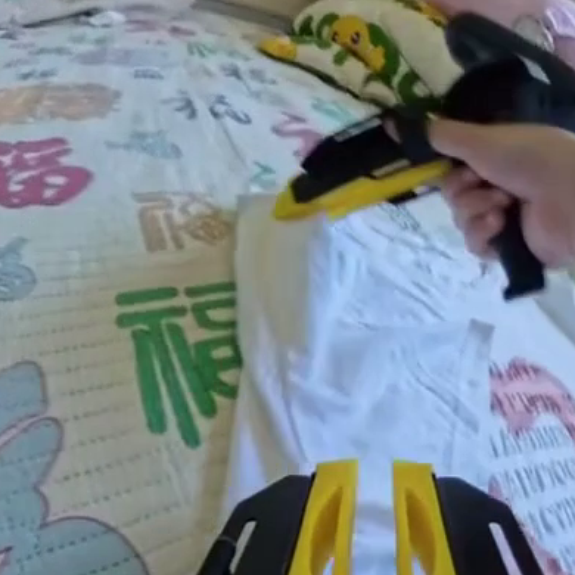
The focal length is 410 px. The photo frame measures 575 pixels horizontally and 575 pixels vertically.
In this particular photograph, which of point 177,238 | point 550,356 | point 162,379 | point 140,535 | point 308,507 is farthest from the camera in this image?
point 550,356

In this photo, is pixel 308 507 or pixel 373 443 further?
pixel 373 443

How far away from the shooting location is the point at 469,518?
0.252ft

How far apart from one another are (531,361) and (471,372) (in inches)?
4.18

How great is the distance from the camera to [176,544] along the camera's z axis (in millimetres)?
137

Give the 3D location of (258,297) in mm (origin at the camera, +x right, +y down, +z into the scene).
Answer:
(-18, 5, 263)

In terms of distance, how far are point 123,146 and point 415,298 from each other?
0.290 meters

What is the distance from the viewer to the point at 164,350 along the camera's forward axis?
0.212 meters

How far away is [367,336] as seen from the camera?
0.884ft

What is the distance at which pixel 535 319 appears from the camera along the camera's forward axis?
16.60 inches

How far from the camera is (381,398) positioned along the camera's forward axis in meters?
0.231

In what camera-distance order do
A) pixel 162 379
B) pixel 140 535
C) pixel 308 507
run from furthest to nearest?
1. pixel 162 379
2. pixel 140 535
3. pixel 308 507

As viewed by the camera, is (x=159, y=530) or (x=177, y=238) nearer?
(x=159, y=530)

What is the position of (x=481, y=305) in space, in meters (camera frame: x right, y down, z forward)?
(0.183, 0.009, 0.373)

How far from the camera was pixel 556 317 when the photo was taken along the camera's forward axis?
45.9cm

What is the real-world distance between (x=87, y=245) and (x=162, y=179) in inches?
4.25

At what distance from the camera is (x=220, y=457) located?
173 mm

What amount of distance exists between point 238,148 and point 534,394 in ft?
1.204

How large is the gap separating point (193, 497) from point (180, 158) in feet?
1.017

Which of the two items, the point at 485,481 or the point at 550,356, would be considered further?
the point at 550,356

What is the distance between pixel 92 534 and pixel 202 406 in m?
0.078

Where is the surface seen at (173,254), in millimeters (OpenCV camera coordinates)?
(-73, -24, 274)

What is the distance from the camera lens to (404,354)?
0.269 meters
